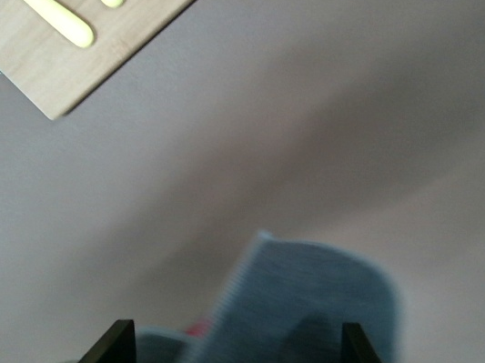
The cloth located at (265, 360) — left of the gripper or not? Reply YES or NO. NO.
